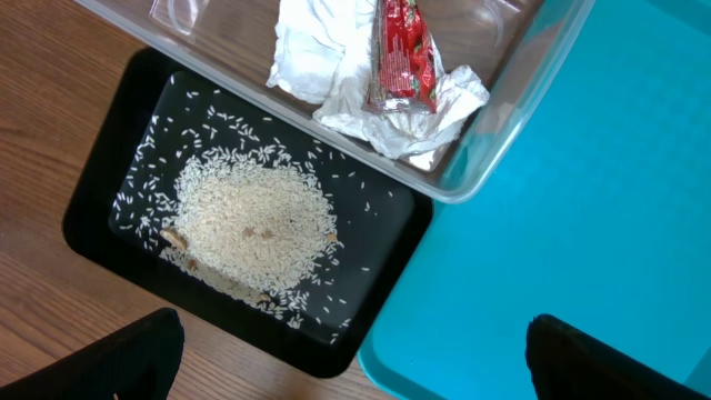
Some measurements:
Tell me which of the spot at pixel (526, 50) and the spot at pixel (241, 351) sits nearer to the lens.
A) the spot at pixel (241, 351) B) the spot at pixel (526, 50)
B
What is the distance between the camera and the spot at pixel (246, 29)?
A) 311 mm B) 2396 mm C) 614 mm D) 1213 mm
A
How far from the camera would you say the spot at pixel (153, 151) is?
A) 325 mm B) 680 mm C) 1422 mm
A
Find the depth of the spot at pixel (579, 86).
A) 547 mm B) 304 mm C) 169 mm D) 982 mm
B
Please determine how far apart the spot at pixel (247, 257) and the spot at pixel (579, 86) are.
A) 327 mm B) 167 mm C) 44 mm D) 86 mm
A
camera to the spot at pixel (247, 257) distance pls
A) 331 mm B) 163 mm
A
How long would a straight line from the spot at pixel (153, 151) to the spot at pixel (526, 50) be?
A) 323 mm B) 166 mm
A
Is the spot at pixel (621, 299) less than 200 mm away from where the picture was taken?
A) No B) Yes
A
